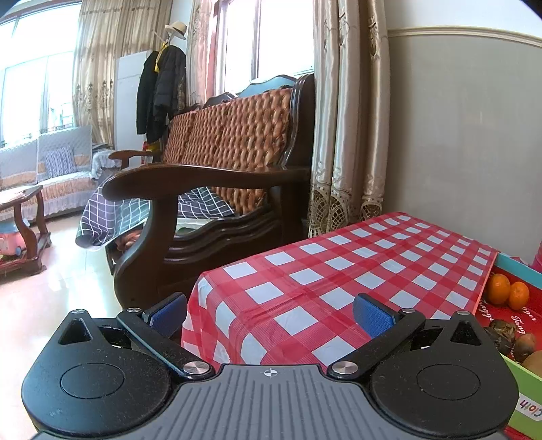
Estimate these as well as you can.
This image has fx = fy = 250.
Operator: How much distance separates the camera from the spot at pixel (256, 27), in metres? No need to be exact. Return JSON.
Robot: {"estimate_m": 1.10}
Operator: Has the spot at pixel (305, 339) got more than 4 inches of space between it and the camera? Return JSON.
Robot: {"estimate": true}
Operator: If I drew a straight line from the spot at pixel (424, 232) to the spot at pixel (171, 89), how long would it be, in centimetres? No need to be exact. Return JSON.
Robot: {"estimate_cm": 200}
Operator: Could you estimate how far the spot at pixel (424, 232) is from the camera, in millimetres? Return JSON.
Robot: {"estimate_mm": 481}
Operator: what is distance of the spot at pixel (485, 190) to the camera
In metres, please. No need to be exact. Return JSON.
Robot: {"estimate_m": 0.43}
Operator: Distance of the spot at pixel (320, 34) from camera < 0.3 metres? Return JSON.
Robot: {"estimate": false}
